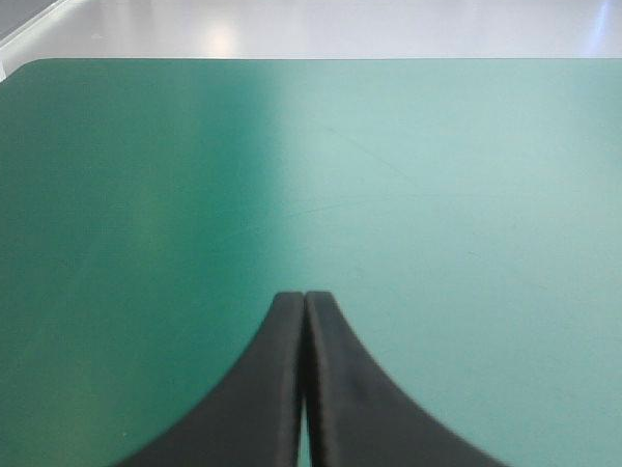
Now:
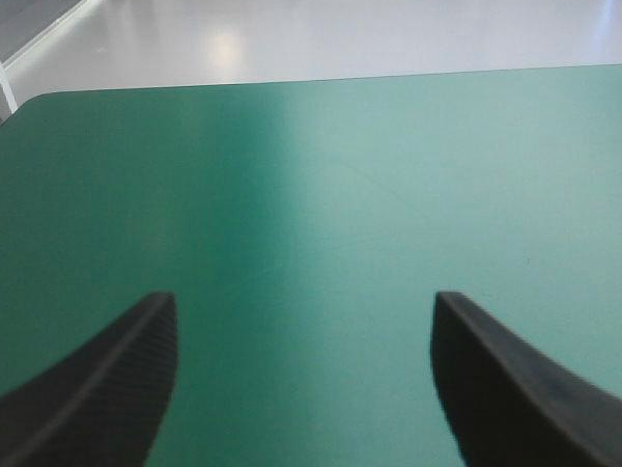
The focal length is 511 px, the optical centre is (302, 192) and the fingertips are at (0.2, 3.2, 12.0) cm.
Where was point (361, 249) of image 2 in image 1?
[349, 210]
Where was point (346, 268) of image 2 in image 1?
[334, 226]
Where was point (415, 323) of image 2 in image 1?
[400, 275]
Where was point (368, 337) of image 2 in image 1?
[352, 287]
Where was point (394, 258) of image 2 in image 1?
[382, 219]
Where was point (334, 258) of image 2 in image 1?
[322, 217]
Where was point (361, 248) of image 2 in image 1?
[349, 209]
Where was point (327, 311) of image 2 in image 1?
[312, 264]
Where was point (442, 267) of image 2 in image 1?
[429, 228]
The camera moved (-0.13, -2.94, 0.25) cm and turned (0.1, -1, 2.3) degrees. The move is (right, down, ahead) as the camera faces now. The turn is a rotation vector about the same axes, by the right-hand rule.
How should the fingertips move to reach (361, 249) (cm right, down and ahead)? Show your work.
Match in image 1: (349, 210)
Lens distortion: small
With the camera's turn undone = (349, 210) rotated by (-0.1, 1, -2.3) degrees = (359, 209)
Shift in y = 209 - 249 = -40 px
Pixels from centre = 209 - 192 = 17 px
Depth = (focal length * move down - pixels from centre * move ahead) / shift = (511 * (-2.94) - 17 * 0.25) / (-40) = (-1502.34 - 4.25) / (-40) = -1506.59 / (-40) = 37.7 cm
Right of the camera = (x - centre x) * depth / focal length = (361 - 302) * 37.7 / 511 = 4.4 cm
Down from the camera = (y - centre y) * depth / focal length = (249 - 192) * 37.7 / 511 = 4.2 cm
Offset = (right, down, depth) - fingertips = (4.4, 4.2, 37.7) - (0.2, 3.2, 12.0) = (4.2, 1.0, 25.7) cm
Between the fingers? no
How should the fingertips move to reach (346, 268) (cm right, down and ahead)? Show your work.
Match in image 1: (334, 226)
Lens distortion: small
With the camera's turn undone = (334, 226) rotated by (-0.1, 1, -2.3) degrees = (344, 225)
Shift in y = 225 - 268 = -43 px
Pixels from centre = 225 - 192 = 33 px
Depth = (focal length * move down - pixels from centre * move ahead) / shift = (511 * (-2.94) - 33 * 0.25) / (-43) = (-1502.34 - 8.25) / (-43) = -1510.59 / (-43) = 35.1 cm
Right of the camera = (x - centre x) * depth / focal length = (346 - 302) * 35.1 / 511 = 3.0 cm
Down from the camera = (y - centre y) * depth / focal length = (268 - 192) * 35.1 / 511 = 5.2 cm
Offset = (right, down, depth) - fingertips = (3.0, 5.2, 35.1) - (0.2, 3.2, 12.0) = (2.8, 2.0, 23.1) cm
Between the fingers? no
